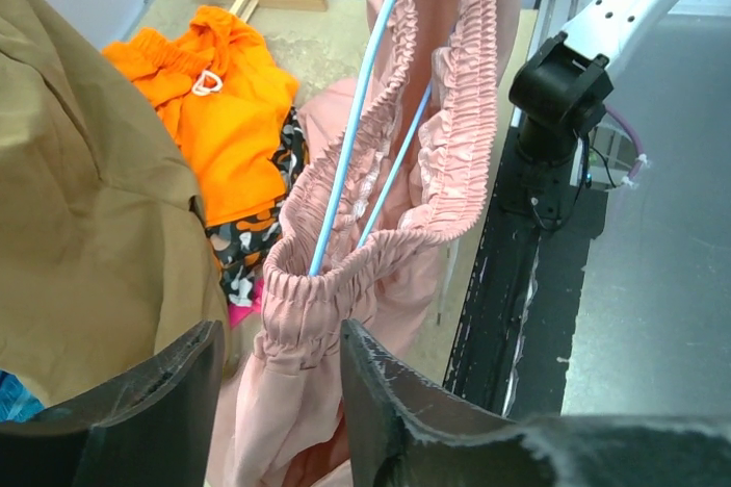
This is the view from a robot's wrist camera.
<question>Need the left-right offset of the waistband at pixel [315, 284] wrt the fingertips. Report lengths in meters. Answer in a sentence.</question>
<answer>The horizontal offset in the image from the tool tip to the waistband at pixel [315, 284] is 0.012m to the right.</answer>
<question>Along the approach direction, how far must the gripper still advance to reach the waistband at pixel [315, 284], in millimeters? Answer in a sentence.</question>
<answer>For the fingertips to be even with the waistband at pixel [315, 284], the arm must advance 19mm.</answer>
